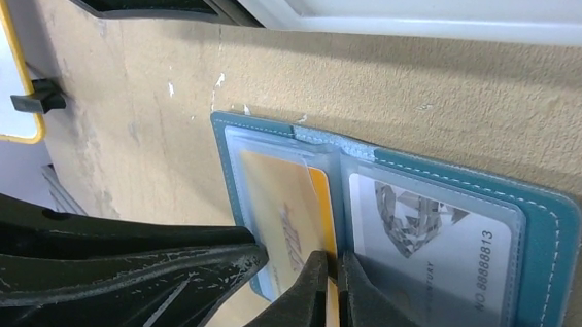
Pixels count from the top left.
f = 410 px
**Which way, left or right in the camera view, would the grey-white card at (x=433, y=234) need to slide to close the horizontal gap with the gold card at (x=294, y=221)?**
left

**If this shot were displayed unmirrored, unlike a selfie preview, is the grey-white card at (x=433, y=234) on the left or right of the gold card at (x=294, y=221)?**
right

